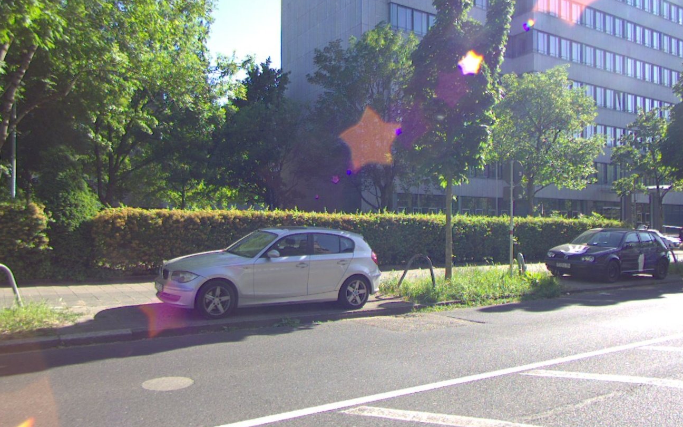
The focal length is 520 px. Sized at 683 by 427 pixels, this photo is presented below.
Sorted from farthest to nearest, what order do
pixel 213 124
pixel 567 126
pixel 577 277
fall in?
pixel 567 126 > pixel 213 124 > pixel 577 277

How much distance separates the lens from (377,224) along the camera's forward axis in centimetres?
1636

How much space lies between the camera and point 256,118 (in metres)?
38.9

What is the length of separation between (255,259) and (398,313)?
2.99m

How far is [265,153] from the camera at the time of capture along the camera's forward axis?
140ft

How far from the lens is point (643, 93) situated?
61.2 m

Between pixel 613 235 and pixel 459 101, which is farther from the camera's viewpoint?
pixel 613 235

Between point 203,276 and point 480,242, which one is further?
point 480,242

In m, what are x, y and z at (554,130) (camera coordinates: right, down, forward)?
(13.49, -5.06, 34.44)

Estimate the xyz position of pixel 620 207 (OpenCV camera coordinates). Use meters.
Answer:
(26.20, -0.56, 51.82)

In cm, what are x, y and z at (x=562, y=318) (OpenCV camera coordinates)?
(364, 167, 899)

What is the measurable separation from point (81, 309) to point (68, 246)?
3.33 metres

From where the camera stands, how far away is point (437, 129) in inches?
452

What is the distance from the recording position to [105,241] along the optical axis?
11.5 meters

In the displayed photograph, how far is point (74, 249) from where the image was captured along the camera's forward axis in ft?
36.7

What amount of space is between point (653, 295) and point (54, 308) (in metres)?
12.3

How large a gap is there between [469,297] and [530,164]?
21.7 m

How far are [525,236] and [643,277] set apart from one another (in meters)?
5.06

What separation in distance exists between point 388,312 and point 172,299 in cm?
403

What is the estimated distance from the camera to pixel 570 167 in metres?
32.7

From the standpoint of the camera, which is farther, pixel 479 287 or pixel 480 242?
pixel 480 242

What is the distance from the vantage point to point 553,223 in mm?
21517

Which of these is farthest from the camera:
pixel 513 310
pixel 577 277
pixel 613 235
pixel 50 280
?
pixel 613 235
